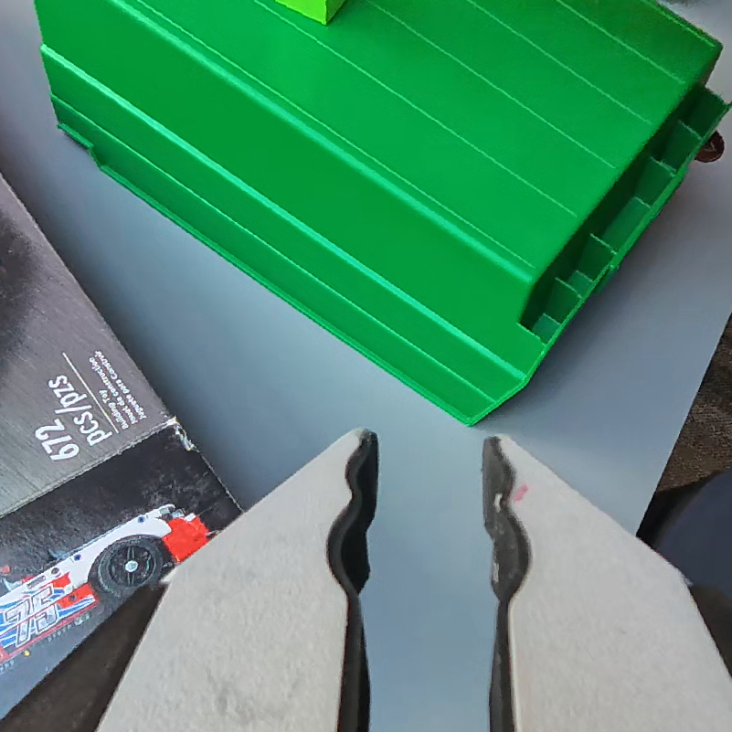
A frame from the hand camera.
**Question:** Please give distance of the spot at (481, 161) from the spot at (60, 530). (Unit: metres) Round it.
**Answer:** It's about 0.22 metres.

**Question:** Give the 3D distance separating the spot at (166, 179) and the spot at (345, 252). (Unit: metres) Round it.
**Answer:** Close to 0.11 metres.

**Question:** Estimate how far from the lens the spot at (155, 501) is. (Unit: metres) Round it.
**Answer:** Looks like 0.27 metres.

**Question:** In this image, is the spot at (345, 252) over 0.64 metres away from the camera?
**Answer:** no

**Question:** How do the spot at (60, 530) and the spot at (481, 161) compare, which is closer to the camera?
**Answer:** The spot at (60, 530) is nearer the lens.

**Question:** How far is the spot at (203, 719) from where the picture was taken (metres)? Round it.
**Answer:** About 0.07 metres from the camera.

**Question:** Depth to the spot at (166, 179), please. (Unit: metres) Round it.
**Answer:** Around 0.41 metres.

